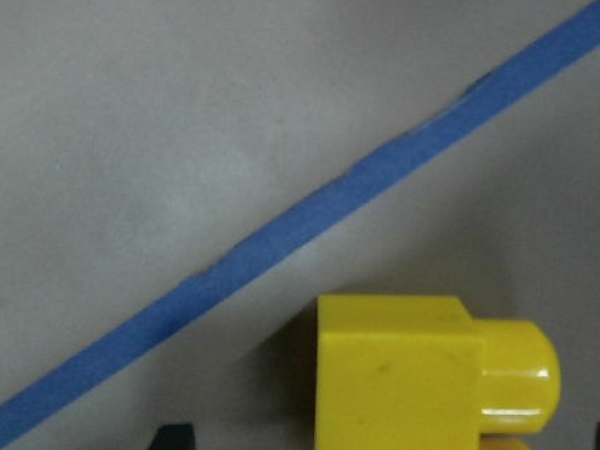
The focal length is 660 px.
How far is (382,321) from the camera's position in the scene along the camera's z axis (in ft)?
0.494

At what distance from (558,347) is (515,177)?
0.159 ft

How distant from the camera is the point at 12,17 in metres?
0.165

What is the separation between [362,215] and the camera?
0.171 metres

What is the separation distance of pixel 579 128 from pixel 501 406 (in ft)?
0.241

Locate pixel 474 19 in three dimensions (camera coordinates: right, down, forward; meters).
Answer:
(0.044, -0.052, 0.161)

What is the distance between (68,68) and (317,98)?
0.205ft

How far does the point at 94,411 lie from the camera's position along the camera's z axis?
0.183 meters

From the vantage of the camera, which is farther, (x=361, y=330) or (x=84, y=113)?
(x=84, y=113)

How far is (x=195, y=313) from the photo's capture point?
0.581 feet

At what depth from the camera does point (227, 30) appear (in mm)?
164

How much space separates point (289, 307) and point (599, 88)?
9.9 cm

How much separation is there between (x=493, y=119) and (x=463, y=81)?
0.041 ft

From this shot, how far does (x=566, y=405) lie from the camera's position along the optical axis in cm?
17.8

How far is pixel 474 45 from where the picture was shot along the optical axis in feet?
0.533

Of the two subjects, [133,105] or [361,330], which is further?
[133,105]

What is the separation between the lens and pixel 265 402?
0.593 feet

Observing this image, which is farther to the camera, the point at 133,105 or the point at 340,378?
the point at 133,105

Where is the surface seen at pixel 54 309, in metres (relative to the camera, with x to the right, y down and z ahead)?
(-0.064, 0.022, 0.178)

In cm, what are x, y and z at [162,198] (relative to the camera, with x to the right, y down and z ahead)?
(-3.5, -0.7, 17.2)

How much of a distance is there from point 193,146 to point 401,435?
0.086 metres
